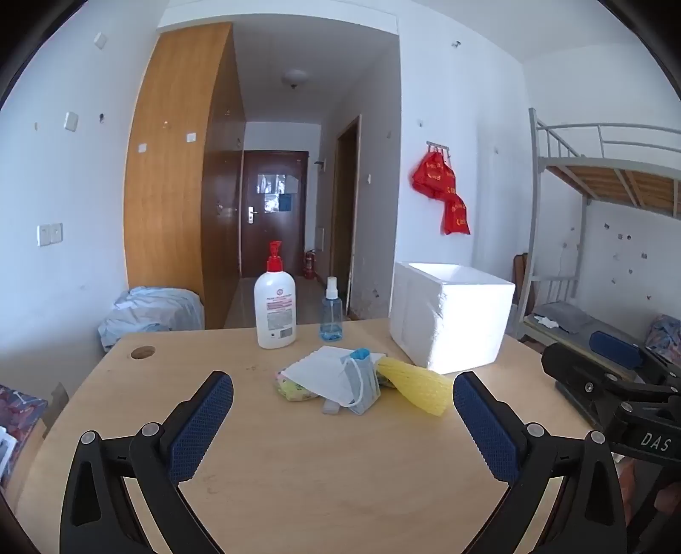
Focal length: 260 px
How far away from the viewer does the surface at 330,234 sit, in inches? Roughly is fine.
126
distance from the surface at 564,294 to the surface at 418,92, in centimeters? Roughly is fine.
199
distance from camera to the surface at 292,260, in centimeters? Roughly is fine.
414
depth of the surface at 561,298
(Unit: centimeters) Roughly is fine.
164
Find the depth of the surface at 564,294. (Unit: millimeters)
1638
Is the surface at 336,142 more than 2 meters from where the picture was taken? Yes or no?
Yes.
